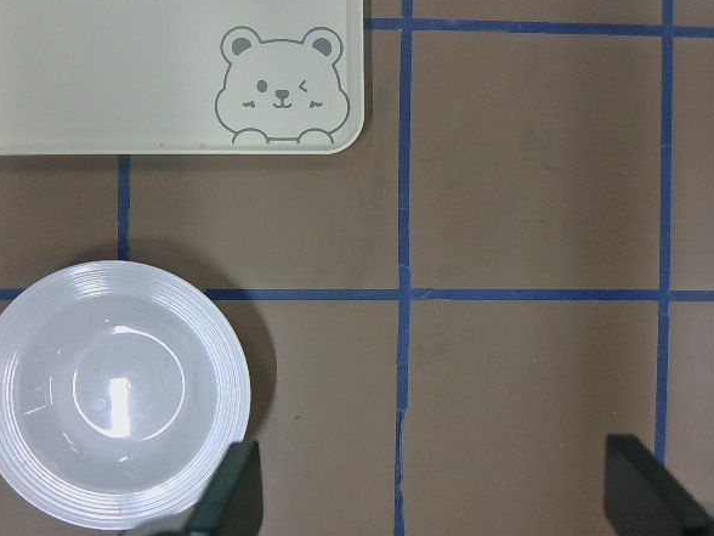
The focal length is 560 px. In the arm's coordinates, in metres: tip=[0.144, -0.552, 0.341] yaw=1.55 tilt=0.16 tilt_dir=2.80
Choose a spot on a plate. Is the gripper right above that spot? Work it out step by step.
Plate: at (112, 394)
Where the gripper would land: (384, 327)
Error right in the picture ≈ -0.236 m
Error up in the picture ≈ -0.051 m
Picture right, in the arm's axes = (cos(yaw), sin(yaw)) = (cos(1.55), sin(1.55)) = (0.021, 1.000)
Picture up, in the arm's axes = (-sin(yaw), cos(yaw)) = (-1.000, 0.021)
Move = error right × picture right + error up × picture up = -0.236 × (0.021, 1.000) + (-0.051) × (-1.000, 0.021) = (0.046, -0.237) m
Goal = tip + move = (0.144, -0.552) + (0.046, -0.237) = (0.190, -0.789) m
Distance to move = √(0.046² + (-0.237)²) = 0.241 m
Lined up (within 0.02 m)? 0.241 ≥ 0.02, so no
